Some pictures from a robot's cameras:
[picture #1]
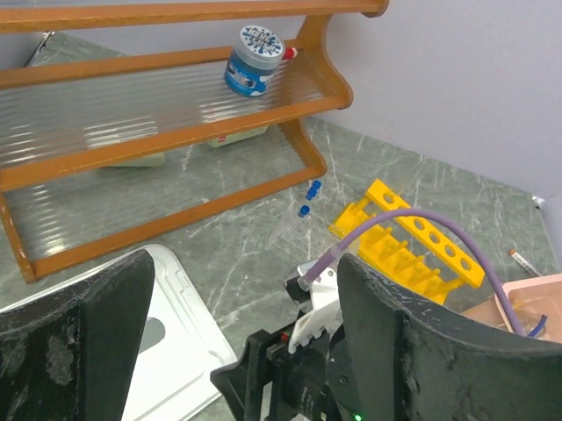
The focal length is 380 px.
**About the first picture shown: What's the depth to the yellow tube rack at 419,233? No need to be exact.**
Approx. 61 centimeters.

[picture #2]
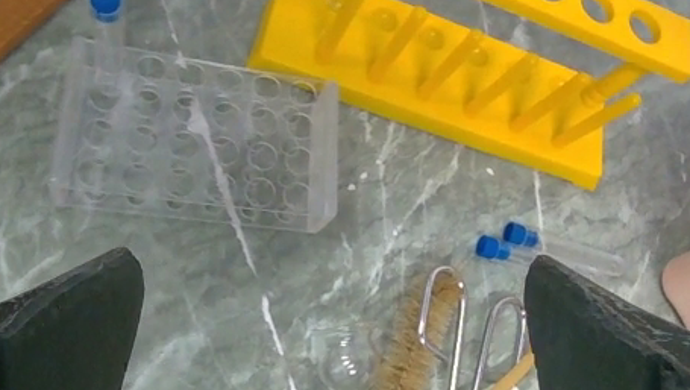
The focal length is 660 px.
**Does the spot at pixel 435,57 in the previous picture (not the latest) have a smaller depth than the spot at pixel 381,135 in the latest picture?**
No.

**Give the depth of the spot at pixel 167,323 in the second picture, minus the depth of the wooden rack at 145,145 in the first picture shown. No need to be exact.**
-10 centimeters.

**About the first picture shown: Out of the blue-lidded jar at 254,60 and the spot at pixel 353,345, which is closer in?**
The spot at pixel 353,345.

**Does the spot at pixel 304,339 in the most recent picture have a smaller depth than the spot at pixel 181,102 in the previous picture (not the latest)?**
Yes.

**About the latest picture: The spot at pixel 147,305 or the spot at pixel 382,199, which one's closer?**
The spot at pixel 147,305.

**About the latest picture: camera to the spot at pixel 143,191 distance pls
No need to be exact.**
Approx. 33 centimeters.

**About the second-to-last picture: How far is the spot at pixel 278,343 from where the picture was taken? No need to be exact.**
Approx. 34 centimeters.

